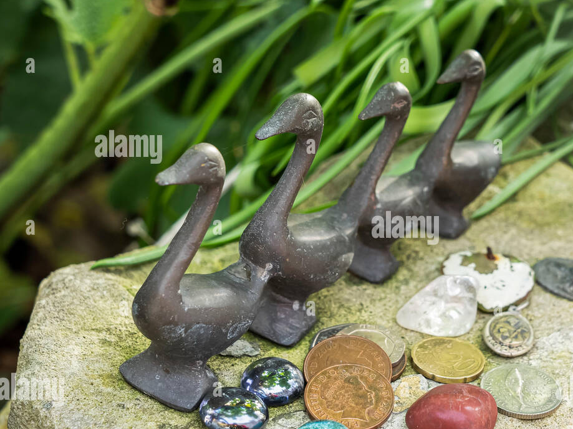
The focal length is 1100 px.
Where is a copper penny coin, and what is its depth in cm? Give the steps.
Pixel: (350, 397)
Edge pixels: (304, 390), (393, 405)
Span in pixels = √((393 − 304)² + (405 − 390)²) = 90 px
Physical span ≈ 2.6 cm
Distance from the camera = focal length × physical span ÷ span in pixels = 1100 × 2.6 ÷ 90 = 31.8 cm
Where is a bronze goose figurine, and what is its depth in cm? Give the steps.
Pixel: (189, 298)
Edge pixels: (175, 408), (211, 146)
Span in pixels = √((211 − 175)² + (408 − 146)²) = 264 px
Physical span ≈ 7.3 cm
Distance from the camera = focal length × physical span ÷ span in pixels = 1100 × 7.3 ÷ 264 = 30.4 cm
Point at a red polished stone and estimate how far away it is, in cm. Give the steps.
Pixel: (453, 415)
Edge pixels: (405, 419), (497, 411)
Span in pixels = √((497 − 405)² + (419 − 411)²) = 92 px
Physical span ≈ 2.6 cm
Distance from the camera = focal length × physical span ÷ span in pixels = 1100 × 2.6 ÷ 92 = 31.1 cm
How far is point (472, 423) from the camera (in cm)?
30.5
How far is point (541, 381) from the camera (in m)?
0.334
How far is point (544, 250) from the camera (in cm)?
39.8
